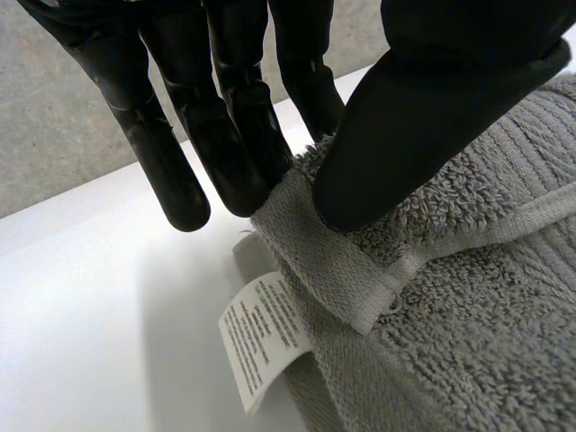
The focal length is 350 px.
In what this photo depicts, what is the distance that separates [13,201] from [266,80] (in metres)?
0.379

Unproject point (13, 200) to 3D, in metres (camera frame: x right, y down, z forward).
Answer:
(-0.353, -0.024, 0.447)

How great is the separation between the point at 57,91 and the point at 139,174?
0.142m

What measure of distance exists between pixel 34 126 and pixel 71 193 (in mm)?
91

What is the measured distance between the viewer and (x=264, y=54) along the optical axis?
515mm

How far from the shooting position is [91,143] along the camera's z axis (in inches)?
18.20

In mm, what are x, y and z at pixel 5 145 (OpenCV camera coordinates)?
(-344, -90, 426)

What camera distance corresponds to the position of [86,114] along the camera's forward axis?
1.473ft

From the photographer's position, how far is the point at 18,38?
396mm

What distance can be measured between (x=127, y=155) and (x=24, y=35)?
0.167 metres

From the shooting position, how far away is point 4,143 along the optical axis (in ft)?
1.391

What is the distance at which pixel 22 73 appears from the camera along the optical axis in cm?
40.8

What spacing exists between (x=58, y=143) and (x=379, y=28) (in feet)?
1.673

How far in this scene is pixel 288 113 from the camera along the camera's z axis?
46.8 cm

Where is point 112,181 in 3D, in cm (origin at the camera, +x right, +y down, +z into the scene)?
(-22.0, -4.7, 44.1)

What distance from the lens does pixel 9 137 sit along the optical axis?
1.391 ft

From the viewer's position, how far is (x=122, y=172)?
0.465 m
